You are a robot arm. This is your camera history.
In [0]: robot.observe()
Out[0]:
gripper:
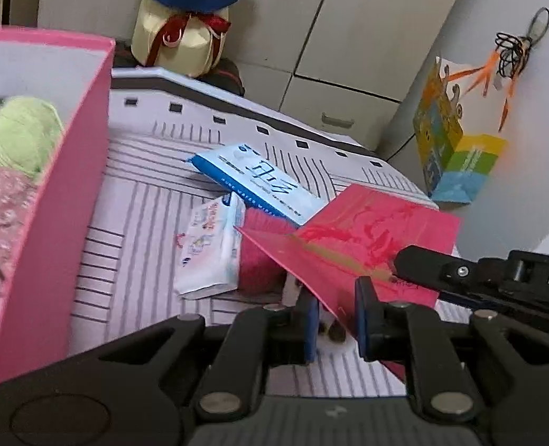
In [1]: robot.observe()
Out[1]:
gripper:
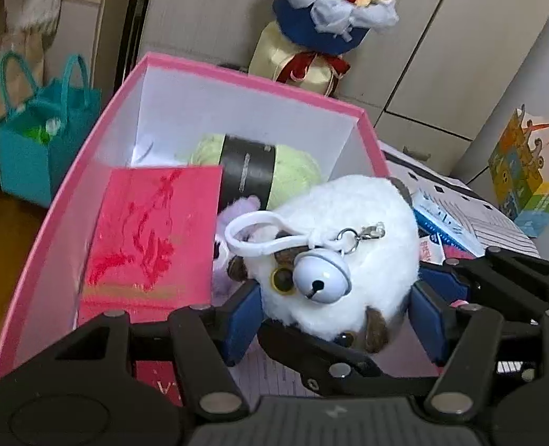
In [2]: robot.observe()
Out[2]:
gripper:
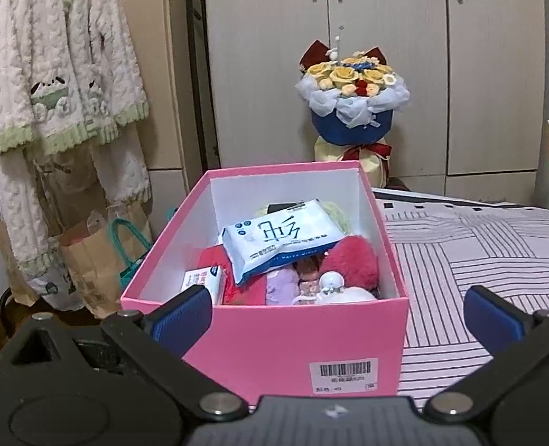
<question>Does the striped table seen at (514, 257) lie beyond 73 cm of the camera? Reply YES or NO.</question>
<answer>NO</answer>
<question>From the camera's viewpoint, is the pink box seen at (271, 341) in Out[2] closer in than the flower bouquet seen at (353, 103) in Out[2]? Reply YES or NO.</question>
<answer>YES</answer>
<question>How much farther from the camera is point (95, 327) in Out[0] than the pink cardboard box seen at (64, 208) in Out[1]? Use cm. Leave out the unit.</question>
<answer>5.0</answer>
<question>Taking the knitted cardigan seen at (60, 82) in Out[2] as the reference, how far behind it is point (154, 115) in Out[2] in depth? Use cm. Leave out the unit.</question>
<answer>40.1</answer>
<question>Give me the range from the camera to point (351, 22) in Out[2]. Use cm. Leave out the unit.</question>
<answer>99.9</answer>
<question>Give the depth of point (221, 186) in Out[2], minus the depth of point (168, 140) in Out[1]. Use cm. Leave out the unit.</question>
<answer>16.6</answer>
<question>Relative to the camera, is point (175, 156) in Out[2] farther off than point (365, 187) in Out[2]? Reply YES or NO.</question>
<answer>YES</answer>
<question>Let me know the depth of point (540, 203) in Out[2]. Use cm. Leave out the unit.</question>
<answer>114.0</answer>
